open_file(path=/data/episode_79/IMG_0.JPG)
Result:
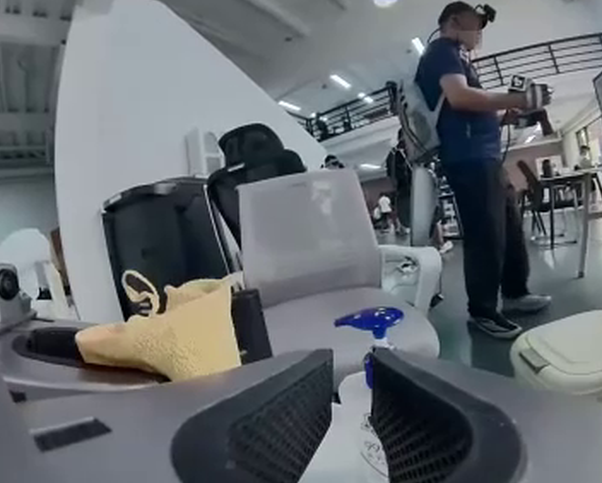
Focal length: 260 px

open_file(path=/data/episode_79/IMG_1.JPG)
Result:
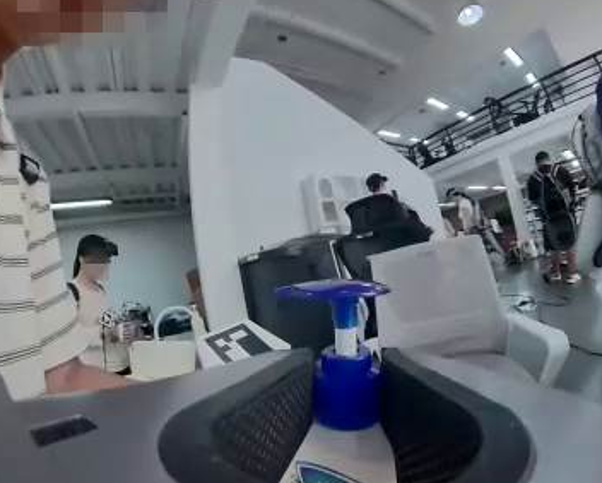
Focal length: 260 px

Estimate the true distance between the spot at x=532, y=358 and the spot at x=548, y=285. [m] 2.95 m
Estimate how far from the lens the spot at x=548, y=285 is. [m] 2.31 m
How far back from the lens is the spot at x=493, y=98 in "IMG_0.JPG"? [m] 0.77 m
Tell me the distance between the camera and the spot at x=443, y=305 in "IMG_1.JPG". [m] 0.83 m
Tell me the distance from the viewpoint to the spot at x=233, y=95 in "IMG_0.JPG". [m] 3.12 m
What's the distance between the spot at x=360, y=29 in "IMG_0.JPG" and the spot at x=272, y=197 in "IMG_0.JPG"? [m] 6.64 m
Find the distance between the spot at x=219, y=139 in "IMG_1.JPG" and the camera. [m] 1.76 m
